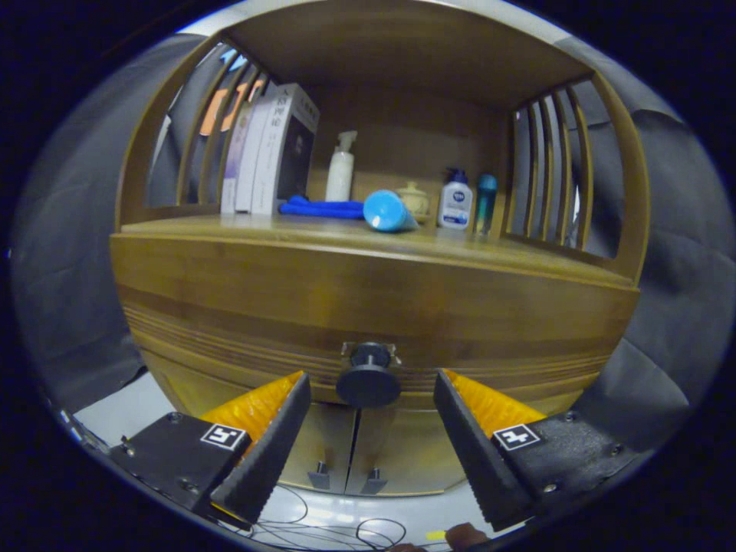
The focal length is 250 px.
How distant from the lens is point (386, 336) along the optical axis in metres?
0.147

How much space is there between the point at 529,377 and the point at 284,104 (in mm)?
499

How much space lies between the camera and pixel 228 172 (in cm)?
31.2

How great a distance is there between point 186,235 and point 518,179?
0.539 m

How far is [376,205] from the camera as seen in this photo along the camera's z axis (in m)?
0.170

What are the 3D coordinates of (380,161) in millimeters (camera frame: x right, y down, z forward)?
(23, -262, 441)

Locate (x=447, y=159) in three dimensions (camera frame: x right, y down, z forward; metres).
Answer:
(0.158, -0.273, 0.428)

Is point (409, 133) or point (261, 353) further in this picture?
point (409, 133)

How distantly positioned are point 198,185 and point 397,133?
1.262ft

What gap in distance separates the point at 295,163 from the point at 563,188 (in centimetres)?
43.8

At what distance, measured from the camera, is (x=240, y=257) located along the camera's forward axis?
0.139 metres

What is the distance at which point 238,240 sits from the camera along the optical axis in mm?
138

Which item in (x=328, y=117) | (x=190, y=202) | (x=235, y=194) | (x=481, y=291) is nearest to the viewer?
(x=481, y=291)

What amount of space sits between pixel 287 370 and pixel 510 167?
1.824 ft

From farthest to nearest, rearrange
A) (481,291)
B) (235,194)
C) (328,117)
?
1. (328,117)
2. (235,194)
3. (481,291)

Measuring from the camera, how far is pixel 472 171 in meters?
0.431

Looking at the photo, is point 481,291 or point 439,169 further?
point 439,169

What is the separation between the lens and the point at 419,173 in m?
0.443

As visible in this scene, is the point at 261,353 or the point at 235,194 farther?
the point at 235,194

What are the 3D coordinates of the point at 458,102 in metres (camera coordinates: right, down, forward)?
(0.193, -0.443, 0.380)

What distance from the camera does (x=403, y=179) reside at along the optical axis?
17.69 inches

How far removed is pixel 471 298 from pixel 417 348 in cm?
5.0

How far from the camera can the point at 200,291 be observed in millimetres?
149
